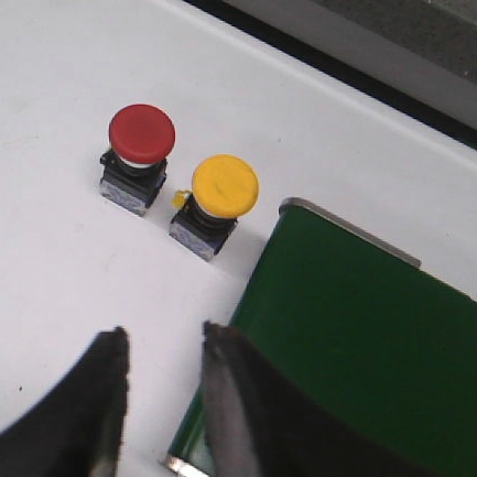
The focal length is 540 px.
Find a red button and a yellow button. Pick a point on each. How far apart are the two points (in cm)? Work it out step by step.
Red button: at (142, 132), depth ≈ 30.7 cm
Yellow button: at (225, 182), depth ≈ 30.2 cm
Difference in the image plane ≈ 5.5 cm
Depth difference = 30.7 - 30.2 = 0.5 cm
Distance = √(difference in the image plane² + depth difference²) = √(5.5² + 0.5²) = 5.5 cm
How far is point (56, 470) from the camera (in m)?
0.066
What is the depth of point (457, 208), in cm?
40.9
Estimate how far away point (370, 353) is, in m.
0.285
